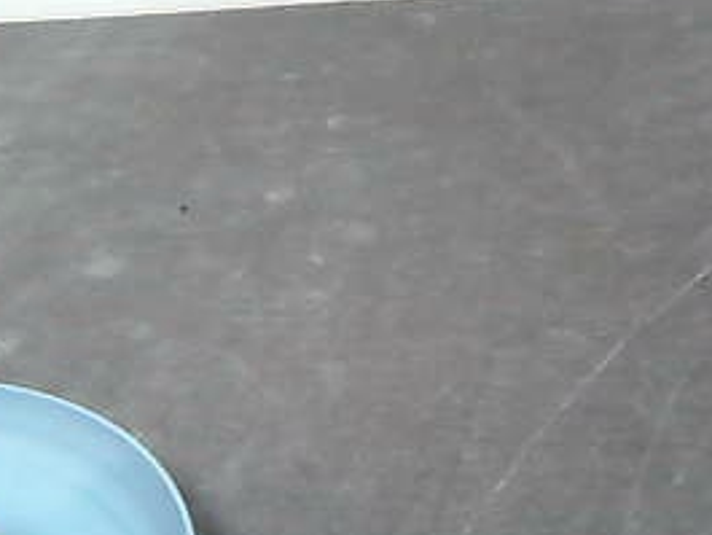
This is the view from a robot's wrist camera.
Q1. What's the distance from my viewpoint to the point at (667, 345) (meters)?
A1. 0.398

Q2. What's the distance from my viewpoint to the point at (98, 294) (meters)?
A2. 0.450

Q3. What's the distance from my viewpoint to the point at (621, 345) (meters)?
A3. 0.400

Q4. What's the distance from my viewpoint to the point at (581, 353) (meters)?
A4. 0.396

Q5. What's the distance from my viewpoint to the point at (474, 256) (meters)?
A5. 0.458

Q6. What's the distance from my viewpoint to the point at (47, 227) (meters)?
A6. 0.506

